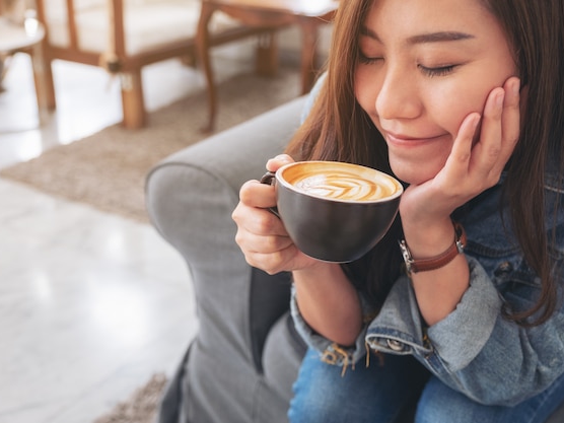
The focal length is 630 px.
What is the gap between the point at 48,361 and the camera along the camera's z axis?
61.8 inches

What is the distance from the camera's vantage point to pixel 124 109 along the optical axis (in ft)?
9.86

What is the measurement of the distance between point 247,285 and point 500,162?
1.66 feet

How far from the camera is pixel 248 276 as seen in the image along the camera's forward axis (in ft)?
3.42

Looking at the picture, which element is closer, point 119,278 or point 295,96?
point 119,278

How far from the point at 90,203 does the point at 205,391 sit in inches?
51.1

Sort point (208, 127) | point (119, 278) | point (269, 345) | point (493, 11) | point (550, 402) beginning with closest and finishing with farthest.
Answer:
point (493, 11)
point (550, 402)
point (269, 345)
point (119, 278)
point (208, 127)

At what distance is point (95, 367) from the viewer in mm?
1551

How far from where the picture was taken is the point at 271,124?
3.82 ft

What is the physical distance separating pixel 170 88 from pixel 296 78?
79 centimetres

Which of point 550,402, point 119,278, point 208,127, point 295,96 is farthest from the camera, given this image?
point 295,96

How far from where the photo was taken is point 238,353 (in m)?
1.12

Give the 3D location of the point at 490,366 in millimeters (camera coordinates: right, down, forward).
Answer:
(257, 191, 781)

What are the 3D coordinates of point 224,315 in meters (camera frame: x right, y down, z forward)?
(-0.10, 0.18, 1.11)

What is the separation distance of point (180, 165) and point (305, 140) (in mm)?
273

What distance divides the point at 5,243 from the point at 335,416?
1.51m

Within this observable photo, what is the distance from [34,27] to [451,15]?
9.20ft

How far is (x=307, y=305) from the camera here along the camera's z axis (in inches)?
34.9

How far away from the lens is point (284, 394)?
1034mm

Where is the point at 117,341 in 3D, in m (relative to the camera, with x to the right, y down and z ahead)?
(-0.43, 0.34, 1.64)

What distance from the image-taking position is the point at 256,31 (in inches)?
145

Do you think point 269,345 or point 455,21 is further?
point 269,345

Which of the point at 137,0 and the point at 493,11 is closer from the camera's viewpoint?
the point at 493,11
